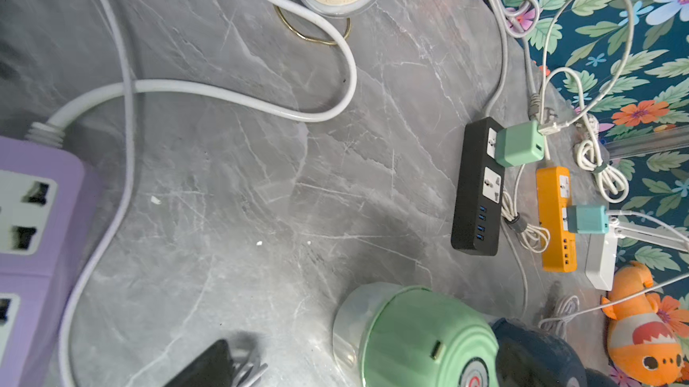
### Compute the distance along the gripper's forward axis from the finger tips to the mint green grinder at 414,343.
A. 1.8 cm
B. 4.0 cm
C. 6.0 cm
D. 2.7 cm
B. 4.0 cm

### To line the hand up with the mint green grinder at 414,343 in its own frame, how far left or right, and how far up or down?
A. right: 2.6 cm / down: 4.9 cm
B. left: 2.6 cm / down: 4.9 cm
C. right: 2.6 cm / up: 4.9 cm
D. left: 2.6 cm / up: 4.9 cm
A. right: 2.6 cm / down: 4.9 cm

